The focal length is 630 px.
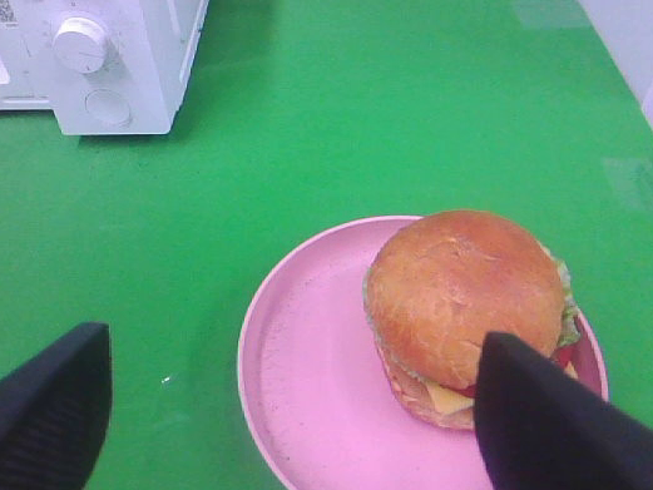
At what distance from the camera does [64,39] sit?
1.423 ft

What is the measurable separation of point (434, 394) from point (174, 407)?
154 millimetres

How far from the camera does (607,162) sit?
512mm

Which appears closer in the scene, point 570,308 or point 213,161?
point 570,308

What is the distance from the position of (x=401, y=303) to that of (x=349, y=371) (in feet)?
0.27

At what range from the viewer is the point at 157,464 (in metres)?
0.36

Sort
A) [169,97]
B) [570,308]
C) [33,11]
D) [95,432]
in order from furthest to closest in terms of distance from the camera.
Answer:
1. [169,97]
2. [33,11]
3. [570,308]
4. [95,432]

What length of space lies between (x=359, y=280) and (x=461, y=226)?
109 mm

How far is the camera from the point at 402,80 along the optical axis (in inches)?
23.15

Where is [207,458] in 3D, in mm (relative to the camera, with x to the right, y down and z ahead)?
(-67, 119, 359)

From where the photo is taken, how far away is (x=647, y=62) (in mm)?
553

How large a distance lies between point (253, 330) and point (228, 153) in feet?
0.64

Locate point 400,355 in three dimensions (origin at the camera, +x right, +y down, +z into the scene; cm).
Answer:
(3.7, 5.6, 32.5)

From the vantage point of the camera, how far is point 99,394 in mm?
107

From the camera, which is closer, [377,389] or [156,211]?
[377,389]

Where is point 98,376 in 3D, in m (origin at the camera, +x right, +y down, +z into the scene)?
(-0.038, 0.022, 0.105)

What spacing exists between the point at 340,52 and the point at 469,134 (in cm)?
16.9

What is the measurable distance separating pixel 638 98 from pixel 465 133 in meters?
0.17

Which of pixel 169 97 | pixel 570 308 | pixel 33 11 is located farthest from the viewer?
pixel 169 97

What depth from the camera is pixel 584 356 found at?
37.4 cm

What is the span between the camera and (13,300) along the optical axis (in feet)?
1.41

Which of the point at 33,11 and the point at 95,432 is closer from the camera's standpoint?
the point at 95,432

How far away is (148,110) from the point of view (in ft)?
1.65
